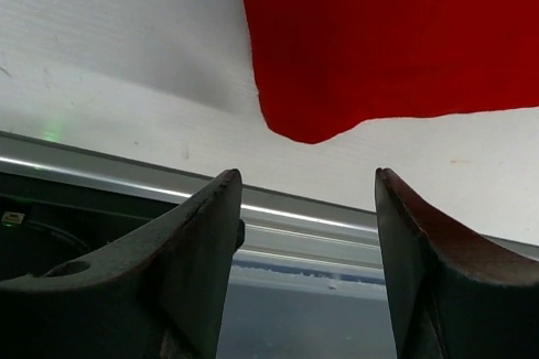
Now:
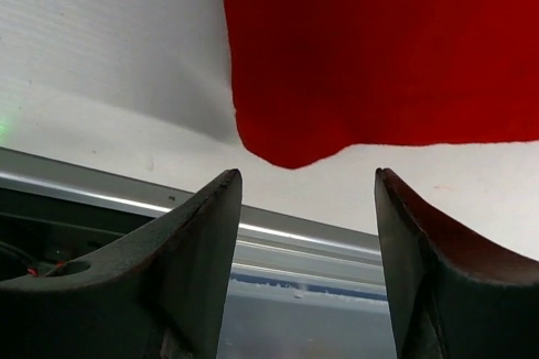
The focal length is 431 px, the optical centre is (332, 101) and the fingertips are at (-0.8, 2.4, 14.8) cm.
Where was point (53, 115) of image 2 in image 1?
[100, 108]
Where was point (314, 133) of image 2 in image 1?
[331, 109]
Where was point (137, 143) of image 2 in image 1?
[173, 132]
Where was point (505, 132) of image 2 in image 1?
[510, 99]
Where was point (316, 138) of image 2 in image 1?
[333, 114]
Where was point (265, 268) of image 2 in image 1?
[296, 257]
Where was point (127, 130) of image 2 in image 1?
[164, 120]
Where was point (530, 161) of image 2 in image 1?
out of view
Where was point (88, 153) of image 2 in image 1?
[131, 144]
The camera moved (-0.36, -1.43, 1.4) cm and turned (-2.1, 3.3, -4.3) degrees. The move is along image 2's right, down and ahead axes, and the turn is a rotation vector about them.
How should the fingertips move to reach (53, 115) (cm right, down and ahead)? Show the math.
Match in image 1: (100, 108)
Lens distortion: small
With the camera's turn undone = (100, 108) rotated by (2.1, -3.3, 4.3) degrees = (67, 73)
Disparity in y = 73 − 115 = -42 px
Pixels from centre = 73 − 101 = -28 px
Depth = (focal length × move down − pixels from centre × move ahead) ÷ disparity = (431 × (-1.43) − (-28) × 1.4) ÷ (-42) = (-616.33 − (-39.2)) ÷ (-42) = -577.13 ÷ (-42) = 13.7 cm
Right of the camera = (x − centre x) × depth ÷ focal length = (53 − 332) × 13.7 ÷ 431 = -8.9 cm
Down from the camera = (y − centre y) × depth ÷ focal length = (115 − 101) × 13.7 ÷ 431 = 0.4 cm
From the fingertips = (right, down, depth) − fingertips = (-8.9, 0.4, 13.7) − (-0.8, 2.4, 14.8) = (-8.1, -2.0, -1.1) cm
Is that point where the fingertips would close? no
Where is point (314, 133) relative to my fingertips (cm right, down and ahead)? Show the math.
Match in image 1: (331, 109)
Lens distortion: small
With the camera's turn undone = (331, 109) rotated by (2.1, -3.3, 4.3) degrees = (306, 92)
Disparity in y = 92 − 133 = -41 px
Pixels from centre = 92 − 101 = -9 px
Depth = (focal length × move down − pixels from centre × move ahead) ÷ disparity = (431 × (-1.43) − (-9) × 1.4) ÷ (-41) = (-616.33 − (-12.6)) ÷ (-41) = -603.73 ÷ (-41) = 14.7 cm
Right of the camera = (x − centre x) × depth ÷ focal length = (314 − 332) × 14.7 ÷ 431 = -0.6 cm
Down from the camera = (y − centre y) × depth ÷ focal length = (133 − 101) × 14.7 ÷ 431 = 1.1 cm
From the fingertips = (right, down, depth) − fingertips = (-0.6, 1.1, 14.7) − (-0.8, 2.4, 14.8) = (0.2, -1.3, -0.1) cm
Is that point where the fingertips would close? maybe
